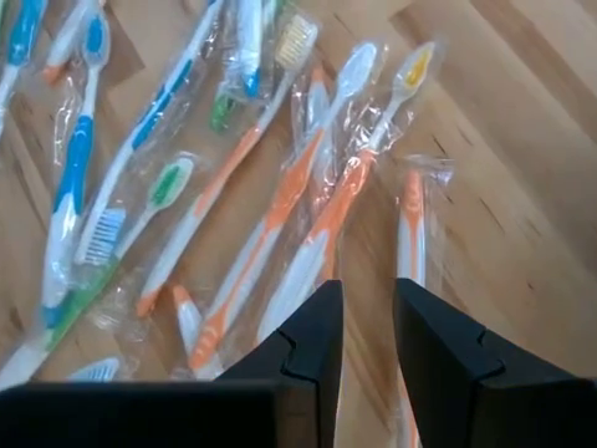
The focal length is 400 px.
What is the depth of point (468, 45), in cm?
22.1
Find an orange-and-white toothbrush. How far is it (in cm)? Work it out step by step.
Pixel: (356, 72)
Opposite edges: (195, 369), (370, 42)
Apparent size = √((370 − 195)² + (369 − 42)²) = 371 px
True size ≈ 19.6 cm
Distance = focal length × true size / apparent size = 400 × 19.6 / 371 = 21.1 cm
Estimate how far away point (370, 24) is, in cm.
23.1
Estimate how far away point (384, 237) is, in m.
0.205
